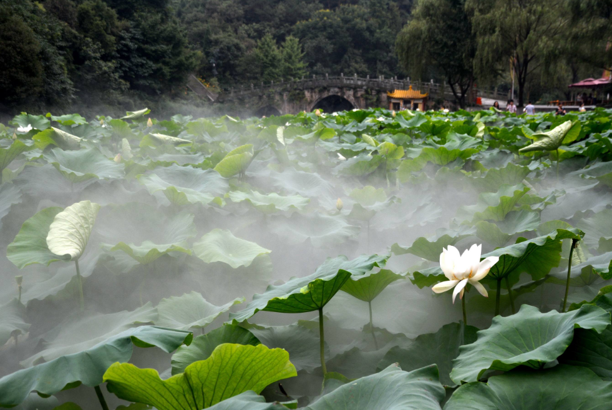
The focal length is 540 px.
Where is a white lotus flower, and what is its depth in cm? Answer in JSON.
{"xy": [463, 270], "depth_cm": 155.1}
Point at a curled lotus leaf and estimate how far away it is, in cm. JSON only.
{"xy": [72, 229], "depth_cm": 186.3}
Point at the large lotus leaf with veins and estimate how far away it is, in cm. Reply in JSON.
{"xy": [203, 379], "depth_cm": 127.8}
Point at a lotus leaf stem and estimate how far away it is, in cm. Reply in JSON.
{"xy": [569, 272], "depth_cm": 162.3}
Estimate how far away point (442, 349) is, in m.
1.597
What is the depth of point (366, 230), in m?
2.789
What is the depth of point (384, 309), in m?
1.845
